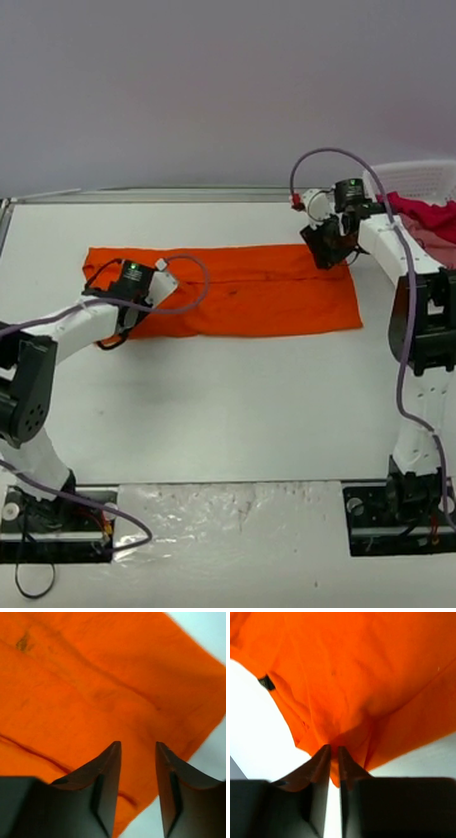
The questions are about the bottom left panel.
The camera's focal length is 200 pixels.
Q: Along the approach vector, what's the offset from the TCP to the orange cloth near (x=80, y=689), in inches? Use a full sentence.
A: The approach-axis offset between the TCP and the orange cloth near (x=80, y=689) is 2in.
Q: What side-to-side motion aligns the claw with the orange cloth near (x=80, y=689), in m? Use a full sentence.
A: The left/right gap between the gripper fingers and the orange cloth near (x=80, y=689) measures 0.05m left.
